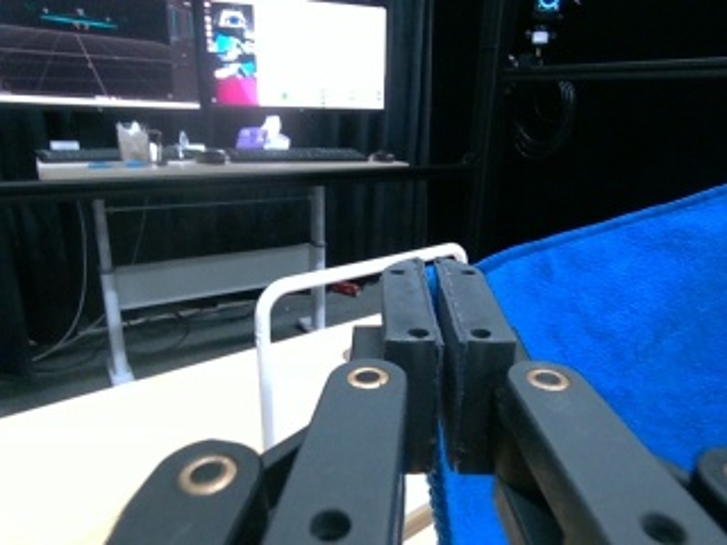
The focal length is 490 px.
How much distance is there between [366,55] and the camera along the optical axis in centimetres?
173.3

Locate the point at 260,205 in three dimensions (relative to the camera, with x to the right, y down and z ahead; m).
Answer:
(-0.452, -0.294, 2.183)

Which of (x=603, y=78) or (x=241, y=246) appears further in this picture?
(x=241, y=246)

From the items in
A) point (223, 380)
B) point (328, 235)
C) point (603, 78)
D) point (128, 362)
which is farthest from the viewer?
point (328, 235)

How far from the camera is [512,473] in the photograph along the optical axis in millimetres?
72

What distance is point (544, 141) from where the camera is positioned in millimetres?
1460

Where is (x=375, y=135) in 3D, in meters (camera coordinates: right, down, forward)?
(0.061, -0.666, 2.390)

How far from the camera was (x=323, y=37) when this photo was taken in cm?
166.7

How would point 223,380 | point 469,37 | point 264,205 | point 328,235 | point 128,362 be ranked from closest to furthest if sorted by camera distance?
1. point 223,380
2. point 469,37
3. point 128,362
4. point 264,205
5. point 328,235

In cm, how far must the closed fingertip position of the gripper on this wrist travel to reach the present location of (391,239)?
257.1

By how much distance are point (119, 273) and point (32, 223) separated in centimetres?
42.6

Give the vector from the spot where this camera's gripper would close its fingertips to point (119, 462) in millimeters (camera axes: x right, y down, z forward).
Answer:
(-211, 146, 291)

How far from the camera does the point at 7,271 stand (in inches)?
52.57

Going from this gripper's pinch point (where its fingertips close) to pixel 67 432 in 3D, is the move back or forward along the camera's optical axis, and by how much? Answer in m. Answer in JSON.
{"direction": "forward", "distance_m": 0.324}

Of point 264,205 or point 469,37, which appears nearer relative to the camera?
point 469,37

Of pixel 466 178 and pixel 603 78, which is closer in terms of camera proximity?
pixel 603 78

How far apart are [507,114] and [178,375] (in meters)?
1.311

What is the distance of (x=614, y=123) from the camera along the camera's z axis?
1281mm

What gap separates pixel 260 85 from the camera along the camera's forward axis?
1643mm

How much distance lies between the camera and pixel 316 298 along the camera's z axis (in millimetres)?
1983

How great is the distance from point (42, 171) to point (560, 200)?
1.349m

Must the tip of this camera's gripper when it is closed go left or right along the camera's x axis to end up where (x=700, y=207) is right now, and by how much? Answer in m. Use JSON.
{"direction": "right", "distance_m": 0.150}

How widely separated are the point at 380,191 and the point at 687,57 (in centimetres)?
159.1

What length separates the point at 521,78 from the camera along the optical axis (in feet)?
4.589

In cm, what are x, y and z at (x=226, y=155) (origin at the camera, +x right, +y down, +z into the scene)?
(-40.4, -34.5, 146.7)

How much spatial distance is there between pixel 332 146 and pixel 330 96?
1.728 ft

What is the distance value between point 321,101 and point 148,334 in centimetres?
113.8
